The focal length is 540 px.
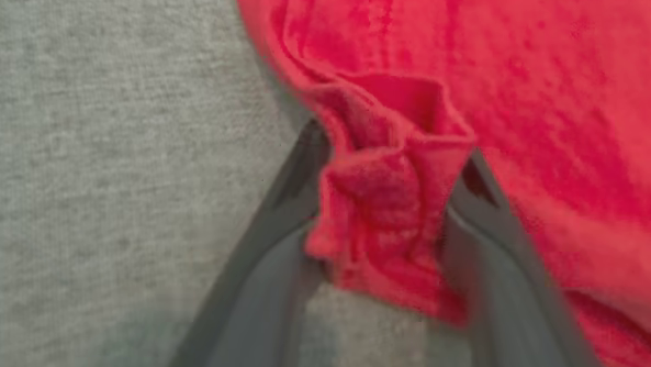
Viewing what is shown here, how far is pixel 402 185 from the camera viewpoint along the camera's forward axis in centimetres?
8.4

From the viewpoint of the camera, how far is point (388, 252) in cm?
8.8

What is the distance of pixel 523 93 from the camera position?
0.10 metres

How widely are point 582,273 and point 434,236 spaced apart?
0.03 m

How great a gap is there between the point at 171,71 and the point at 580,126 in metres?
0.07

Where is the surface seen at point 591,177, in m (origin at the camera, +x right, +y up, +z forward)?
(0.047, 0.001, 0.093)

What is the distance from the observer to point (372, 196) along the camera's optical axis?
8.5 centimetres

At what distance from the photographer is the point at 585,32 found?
0.10 m

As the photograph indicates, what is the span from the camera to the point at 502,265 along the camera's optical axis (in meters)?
0.07

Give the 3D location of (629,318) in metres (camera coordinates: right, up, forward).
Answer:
(0.051, -0.022, 0.089)

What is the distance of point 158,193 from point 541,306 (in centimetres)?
5.9

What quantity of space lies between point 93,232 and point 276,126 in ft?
0.11

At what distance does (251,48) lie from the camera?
0.318 ft

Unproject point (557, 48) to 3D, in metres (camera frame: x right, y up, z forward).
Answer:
(0.044, 0.025, 0.097)

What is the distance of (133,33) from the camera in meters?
0.10

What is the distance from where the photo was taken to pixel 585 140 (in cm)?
9.3

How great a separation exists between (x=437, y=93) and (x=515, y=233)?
0.03 meters
